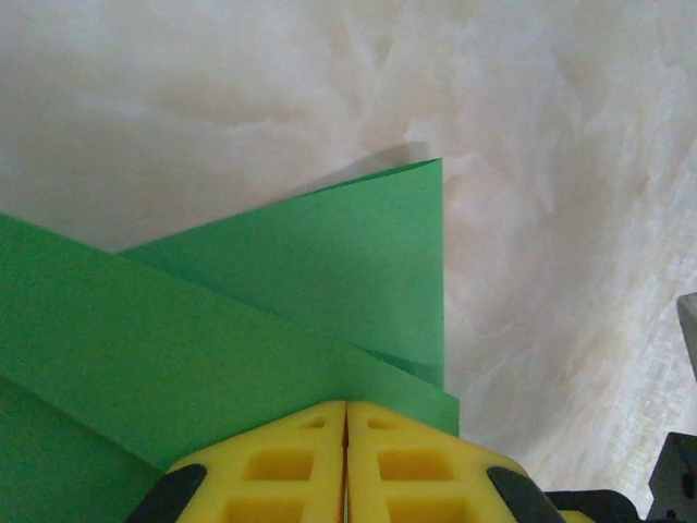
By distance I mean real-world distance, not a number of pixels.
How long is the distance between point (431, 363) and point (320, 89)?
0.232ft

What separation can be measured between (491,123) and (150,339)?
0.296ft

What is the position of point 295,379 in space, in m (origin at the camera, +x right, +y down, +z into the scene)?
(-0.008, 0.021, 0.078)

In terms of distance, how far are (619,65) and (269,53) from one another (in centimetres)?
13.5

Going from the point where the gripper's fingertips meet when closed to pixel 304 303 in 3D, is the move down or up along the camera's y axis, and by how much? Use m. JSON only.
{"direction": "up", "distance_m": 0.027}

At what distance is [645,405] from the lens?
28.0cm

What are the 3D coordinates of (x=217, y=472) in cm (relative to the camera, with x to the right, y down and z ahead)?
(-1.8, 3.0, 6.2)

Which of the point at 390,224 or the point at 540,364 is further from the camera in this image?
the point at 540,364

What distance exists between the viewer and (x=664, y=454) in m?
0.129

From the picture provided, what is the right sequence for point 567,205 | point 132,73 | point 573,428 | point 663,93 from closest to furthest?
point 132,73 < point 567,205 < point 663,93 < point 573,428

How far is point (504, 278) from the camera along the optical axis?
12.6cm

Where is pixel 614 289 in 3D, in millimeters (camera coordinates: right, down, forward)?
(123, 11, 190)

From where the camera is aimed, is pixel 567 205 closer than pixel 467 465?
No

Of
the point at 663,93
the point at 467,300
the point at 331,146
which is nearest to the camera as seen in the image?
the point at 331,146

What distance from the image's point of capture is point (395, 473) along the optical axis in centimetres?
7.1

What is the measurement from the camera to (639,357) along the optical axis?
0.245 m

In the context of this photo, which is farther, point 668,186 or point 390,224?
point 668,186

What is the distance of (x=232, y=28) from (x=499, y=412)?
137mm

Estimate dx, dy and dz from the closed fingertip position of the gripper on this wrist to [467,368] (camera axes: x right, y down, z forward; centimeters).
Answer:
(3.6, -0.4, 3.1)

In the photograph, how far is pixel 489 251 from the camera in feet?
0.386

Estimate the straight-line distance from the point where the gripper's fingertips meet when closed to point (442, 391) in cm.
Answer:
3.1

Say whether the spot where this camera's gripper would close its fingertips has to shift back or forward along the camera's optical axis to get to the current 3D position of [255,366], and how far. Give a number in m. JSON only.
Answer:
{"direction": "back", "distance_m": 0.021}

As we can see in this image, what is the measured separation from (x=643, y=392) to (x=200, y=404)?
0.298 meters

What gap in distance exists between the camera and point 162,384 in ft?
0.207

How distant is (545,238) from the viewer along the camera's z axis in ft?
0.448

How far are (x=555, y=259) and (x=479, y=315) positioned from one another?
0.145 feet

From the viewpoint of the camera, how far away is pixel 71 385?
0.182 ft
